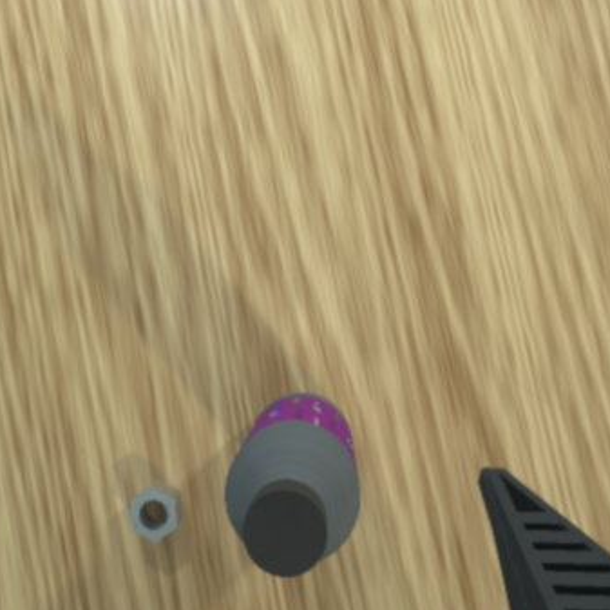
Query: Where does the nut sit laterally compared with the fingertips?
A) left by 69 millimeters B) right by 69 millimeters
Result: A
Query: Is the bottle positioned less than 60 millimeters from the arm's fingertips?
A) Yes B) No
Result: B
Query: What forward distance along the tool axis separates the fingertips from the nut?
A) 37 millimeters B) 128 millimeters C) 69 millimeters D) 20 millimeters
Result: B
Query: If the end effector travels 130 millimeters straight along where it's pointed, does it stop short of the spot at pixel x=592, y=176?
A) No B) Yes
Result: B
